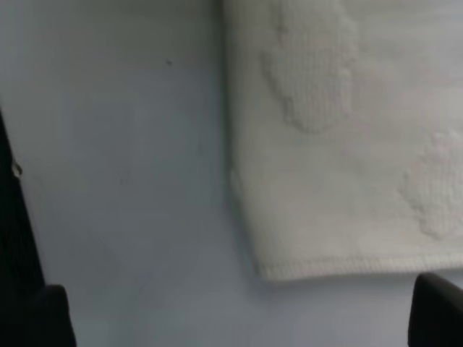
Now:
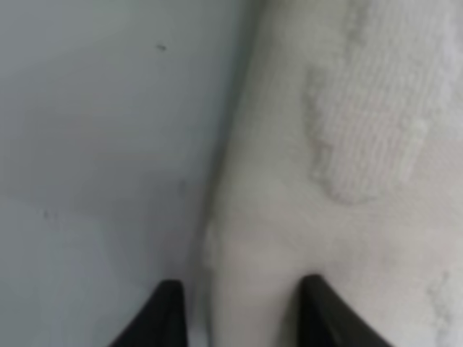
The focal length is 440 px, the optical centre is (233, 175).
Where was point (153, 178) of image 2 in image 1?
[185, 140]
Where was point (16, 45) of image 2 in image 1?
[92, 71]
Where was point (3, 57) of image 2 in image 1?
[86, 80]
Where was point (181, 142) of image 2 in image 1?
[197, 112]
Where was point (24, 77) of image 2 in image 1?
[99, 90]
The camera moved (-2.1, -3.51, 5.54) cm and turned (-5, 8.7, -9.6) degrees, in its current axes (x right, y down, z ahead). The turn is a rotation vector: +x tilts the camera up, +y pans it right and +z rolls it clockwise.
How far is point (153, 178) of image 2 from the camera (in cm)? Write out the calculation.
Same point in image 1: (185, 140)
Lens distortion: small
With the camera's turn undone = (185, 140) rotated by (5, -8.7, 9.6) degrees = (125, 86)
Shift in y = 86 - 178 = -92 px
Pixels from centre = 86 - 175 = -89 px
Depth = (focal length × move down - pixels from centre × move ahead) / shift = (440 × (-3.51) - (-89) × 5.54) / (-92) = (-1544.4 - (-493.06)) / (-92) = -1051.34 / (-92) = 11.4 cm
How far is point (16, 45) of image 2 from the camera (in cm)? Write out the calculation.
Same point in image 1: (92, 71)
Lens distortion: small
With the camera's turn undone = (92, 71) rotated by (5, -8.7, 9.6) degrees = (34, -8)
Shift in y = -8 - 45 = -53 px
Pixels from centre = -8 - 175 = -183 px
Depth = (focal length × move down - pixels from centre × move ahead) / shift = (440 × (-3.51) - (-183) × 5.54) / (-53) = (-1544.4 - (-1013.82)) / (-53) = -530.58 / (-53) = 10.0 cm
